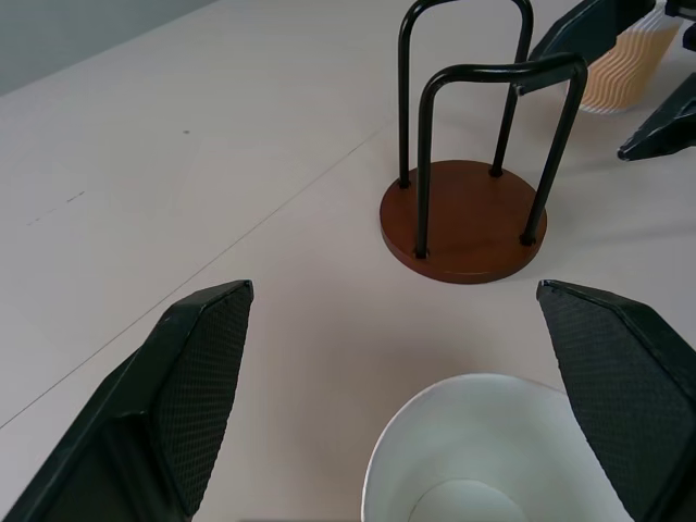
Input: Where along the depth axis is the spot at x=232, y=378, counting from the camera?
Output: About 8.9 centimetres.
Input: which one closer to camera, the spot at x=30, y=450 or the spot at x=662, y=384?
Output: Closer: the spot at x=662, y=384
Input: Has the spot at x=148, y=344 got more than 20 centimetres of space between it and the camera?
Output: No
Input: Let me check the distance from the spot at x=30, y=450 to the spot at x=148, y=344.
Output: Straight line: 22.2 centimetres.
Input: From the camera's point of view, how much farther is the spot at x=288, y=202 than the spot at x=201, y=358?
Output: 24.6 centimetres behind.
